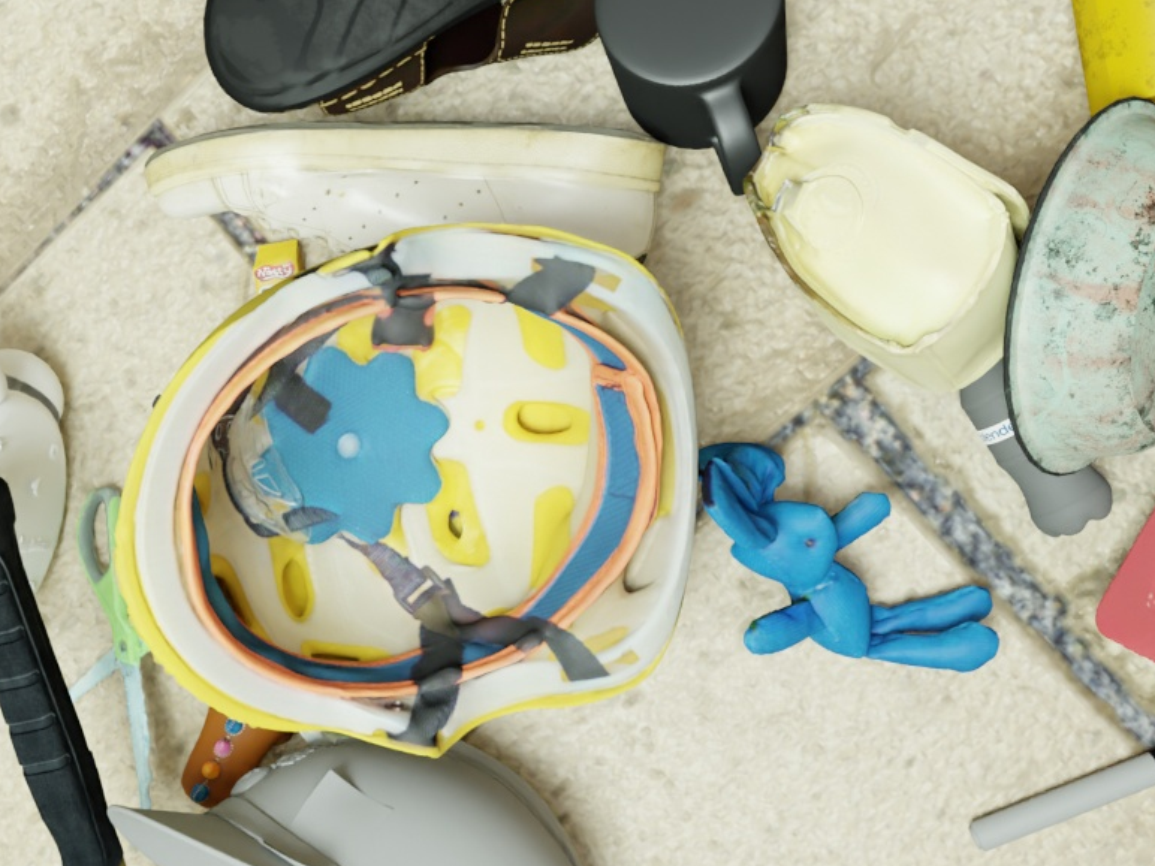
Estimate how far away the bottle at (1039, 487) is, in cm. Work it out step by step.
Edges: (977, 379), (1085, 527)
True size across the line of sight ≈ 8.4 cm
Size in the image = sqrt((1085 - 977)^2 + (527 - 379)^2) = 183 px
Focal length ≈ 1370 px
Distance = focal length * true size / size in the image = 1370 * 8.4 / 183 = 62.9 cm
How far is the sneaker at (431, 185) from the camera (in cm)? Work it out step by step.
Edges: (146, 185), (661, 185)
True size across the line of sight ≈ 24.5 cm
Size in the image = 661 - 146 = 515 px
Distance = focal length * true size / size in the image = 1370 * 24.5 / 515 = 65.2 cm
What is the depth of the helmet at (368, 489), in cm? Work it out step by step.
Edges: (121, 500), (696, 500)
True size across the line of sight ≈ 24.2 cm
Size in the image = 696 - 121 = 575 px
Distance = focal length * true size / size in the image = 1370 * 24.2 / 575 = 57.7 cm
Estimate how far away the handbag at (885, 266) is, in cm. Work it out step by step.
Edges: (747, 179), (1006, 318)
True size across the line of sight ≈ 12.4 cm
Size in the image = sqrt((1006 - 747)^2 + (318 - 179)^2) = 294 px
Distance = focal length * true size / size in the image = 1370 * 12.4 / 294 = 57.8 cm
